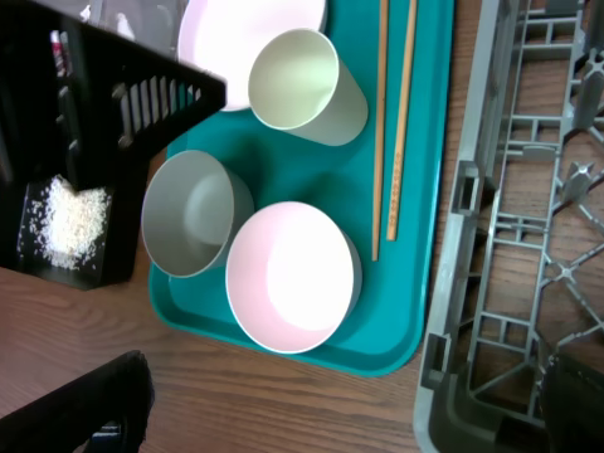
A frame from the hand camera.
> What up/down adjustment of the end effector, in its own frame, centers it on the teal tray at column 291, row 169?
4.3cm down
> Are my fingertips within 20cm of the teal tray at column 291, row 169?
No
